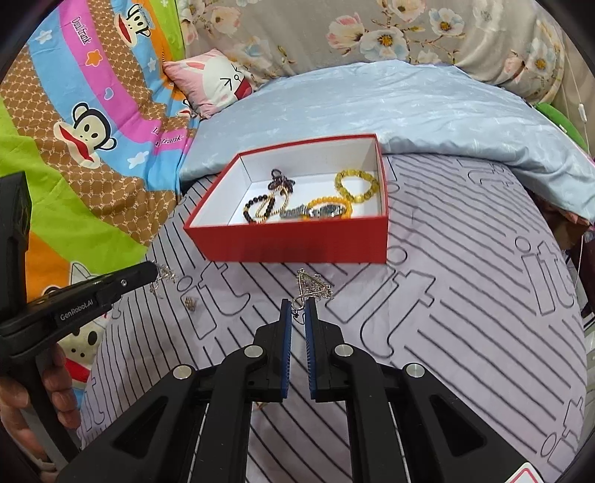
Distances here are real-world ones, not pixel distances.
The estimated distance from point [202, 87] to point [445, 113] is 0.869 meters.
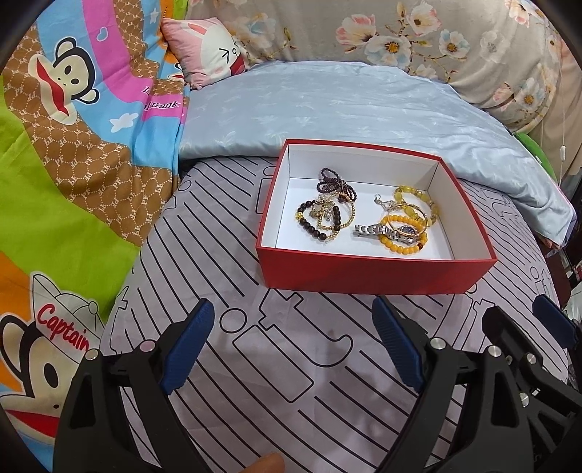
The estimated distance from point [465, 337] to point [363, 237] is 0.168 meters.
